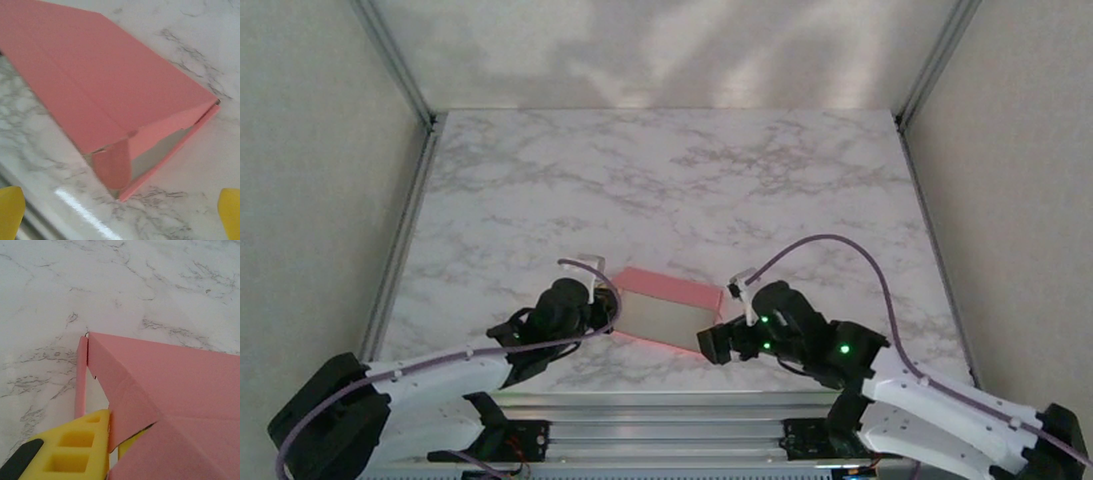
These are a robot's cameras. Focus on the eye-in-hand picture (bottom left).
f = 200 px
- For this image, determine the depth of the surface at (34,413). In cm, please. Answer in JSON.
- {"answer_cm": 15.2}
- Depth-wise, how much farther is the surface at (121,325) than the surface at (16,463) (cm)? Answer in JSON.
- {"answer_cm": 16.7}
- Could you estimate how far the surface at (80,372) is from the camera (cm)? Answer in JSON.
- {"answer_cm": 16.6}
